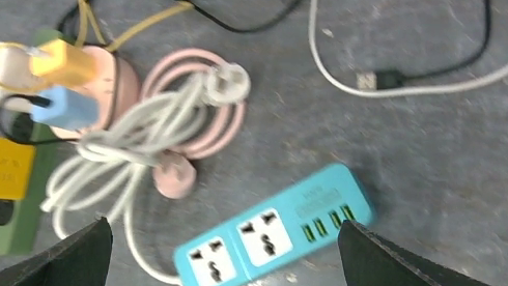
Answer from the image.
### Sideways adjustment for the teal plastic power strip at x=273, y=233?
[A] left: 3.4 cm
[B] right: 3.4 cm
[B] right: 3.4 cm

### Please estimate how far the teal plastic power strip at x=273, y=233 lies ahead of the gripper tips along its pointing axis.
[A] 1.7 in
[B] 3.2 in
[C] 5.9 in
[B] 3.2 in

